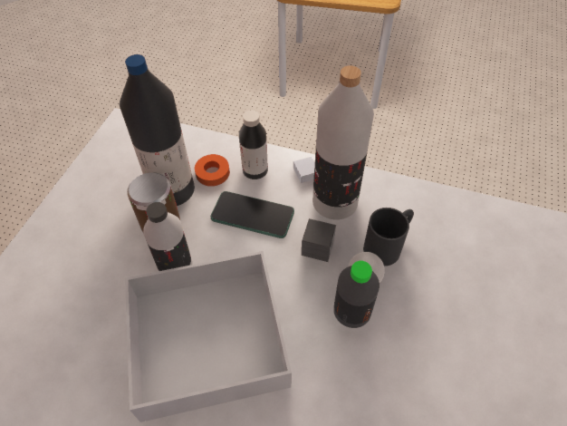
### Tell me the distance from the viewpoint to the block at pixel (304, 169). Round it.
Estimated at 100 cm.

### depth from camera for the mug at pixel (388, 228)
Round it.
The mug at pixel (388, 228) sits about 91 cm away.

### What's farther from the viewpoint: the bottle at pixel (156, 128) or the spot at (263, 68)?
The spot at (263, 68) is further.

### Which is farther from the spot the photo was taken from, the spot at (183, 410) or the spot at (126, 159)?
That's the spot at (126, 159).

